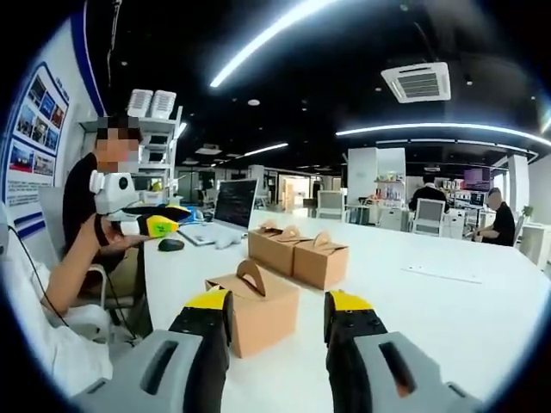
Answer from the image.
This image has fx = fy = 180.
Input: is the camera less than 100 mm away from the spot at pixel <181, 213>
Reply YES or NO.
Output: NO
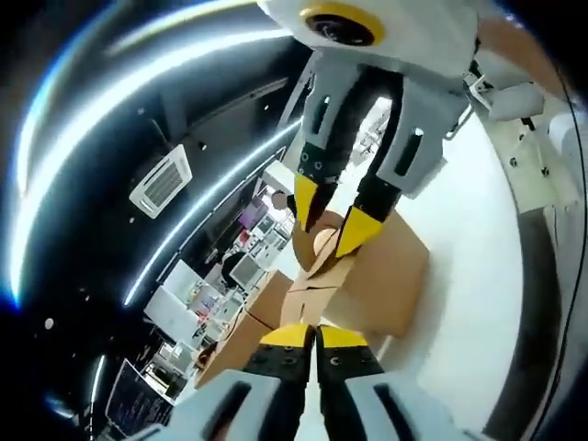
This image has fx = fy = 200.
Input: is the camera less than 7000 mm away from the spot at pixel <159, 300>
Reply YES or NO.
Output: YES
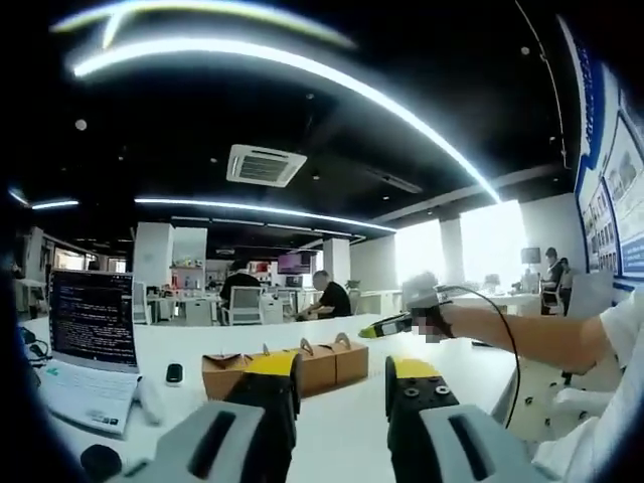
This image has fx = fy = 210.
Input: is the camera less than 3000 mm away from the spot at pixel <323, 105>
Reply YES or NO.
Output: YES
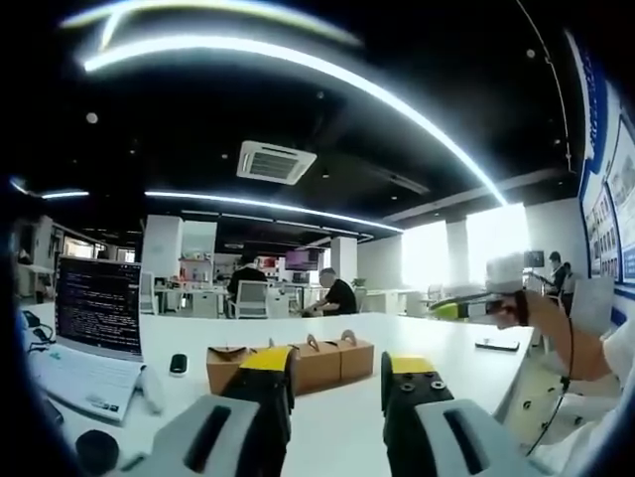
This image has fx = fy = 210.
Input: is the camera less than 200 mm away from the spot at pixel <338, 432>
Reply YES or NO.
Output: NO
